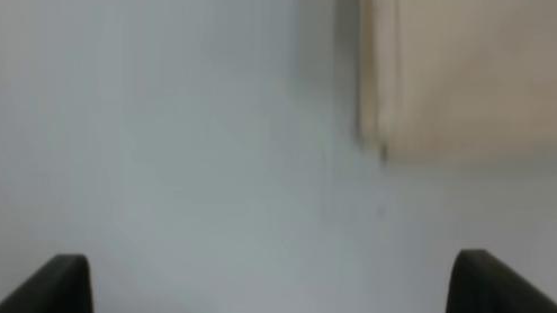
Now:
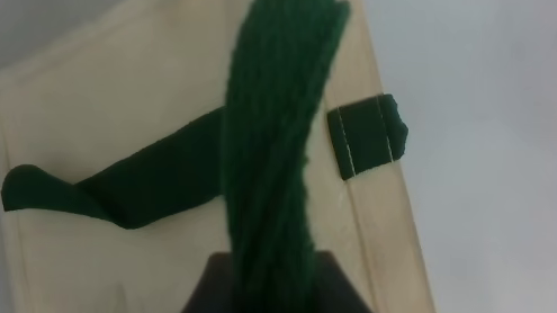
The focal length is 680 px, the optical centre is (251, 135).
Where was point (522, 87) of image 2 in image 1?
out of view
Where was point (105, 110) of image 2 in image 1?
out of view
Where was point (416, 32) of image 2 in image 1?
out of view
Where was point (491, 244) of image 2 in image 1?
out of view
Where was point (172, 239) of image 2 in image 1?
out of view
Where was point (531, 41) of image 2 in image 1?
out of view
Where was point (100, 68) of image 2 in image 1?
out of view
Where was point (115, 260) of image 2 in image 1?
out of view
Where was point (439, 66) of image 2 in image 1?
out of view
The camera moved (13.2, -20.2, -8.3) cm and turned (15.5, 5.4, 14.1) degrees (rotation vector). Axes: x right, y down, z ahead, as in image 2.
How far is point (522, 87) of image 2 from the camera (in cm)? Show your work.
Match in image 1: out of view, so can't triangulate
Depth ≈ 46.5 cm
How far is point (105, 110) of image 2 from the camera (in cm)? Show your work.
Match in image 1: out of view, so can't triangulate
Depth ≈ 42.3 cm
